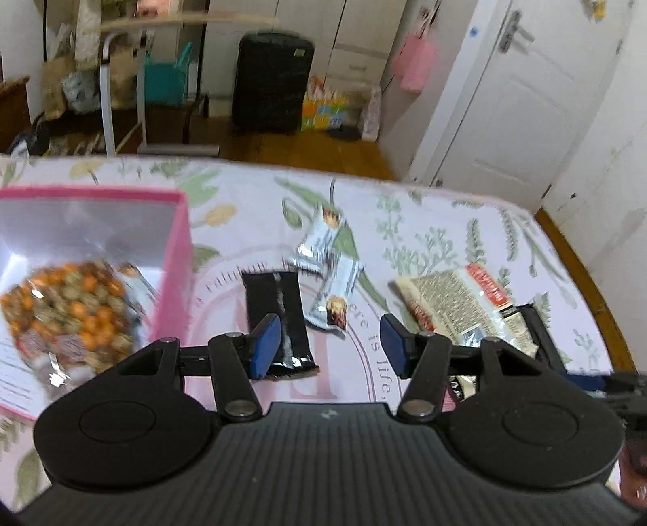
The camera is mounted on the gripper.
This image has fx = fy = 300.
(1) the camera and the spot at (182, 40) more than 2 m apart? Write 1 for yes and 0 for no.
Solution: 0
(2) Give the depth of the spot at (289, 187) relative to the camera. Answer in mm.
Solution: 446 mm
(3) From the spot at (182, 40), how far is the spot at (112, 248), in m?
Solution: 1.520 m
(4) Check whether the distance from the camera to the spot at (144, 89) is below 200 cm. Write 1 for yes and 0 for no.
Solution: 1
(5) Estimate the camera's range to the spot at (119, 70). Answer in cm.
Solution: 90.9 cm
